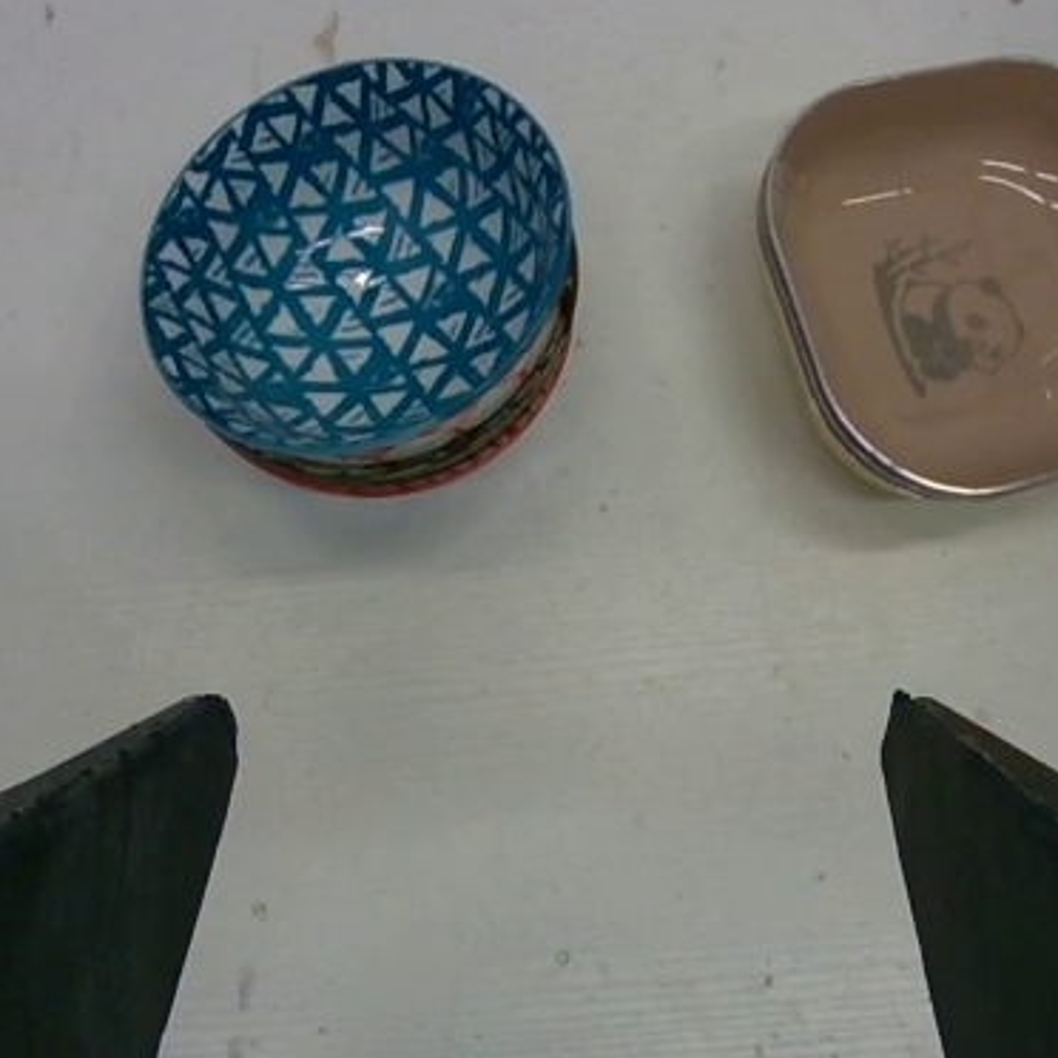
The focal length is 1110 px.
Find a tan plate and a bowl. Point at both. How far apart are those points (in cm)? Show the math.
Tan plate: at (994, 288), depth ≈ 39.6 cm
Bowl: at (359, 260), depth ≈ 33.7 cm
Gap in the image plane ≈ 21.4 cm
Depth gap = 39.6 − 33.7 = 5.9 cm
Total distance = √(gap in the image plane² + depth gap²) = √(21.4² + 5.9²) = 22.2 cm
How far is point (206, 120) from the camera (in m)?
0.378
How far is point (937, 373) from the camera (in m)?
0.386
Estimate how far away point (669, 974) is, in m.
0.345
